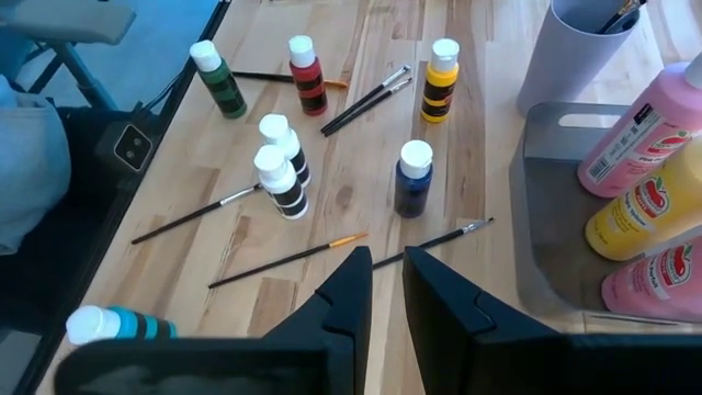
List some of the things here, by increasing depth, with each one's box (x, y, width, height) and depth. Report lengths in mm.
- pink paint bottle: [601, 237, 101, 84]; 245 mm
- yellow paint bottle: [586, 138, 116, 123]; 251 mm
- turquoise paint bottle: [66, 305, 112, 41]; 253 mm
- pink paint bottle: [578, 54, 124, 144]; 264 mm
- dark blue paint bottle: [395, 140, 38, 78]; 296 mm
- white paint bottle: [253, 145, 55, 76]; 317 mm
- white paint bottle: [259, 113, 51, 75]; 321 mm
- gray cup: [517, 0, 122, 116]; 325 mm
- yellow paint bottle: [421, 38, 39, 85]; 361 mm
- thin black paintbrush: [373, 217, 121, 53]; 365 mm
- gray plastic tray: [510, 103, 117, 211]; 367 mm
- red paint bottle: [288, 35, 39, 81]; 383 mm
- green paint bottle: [190, 41, 57, 78]; 390 mm
- gray chair: [0, 0, 136, 110]; 673 mm

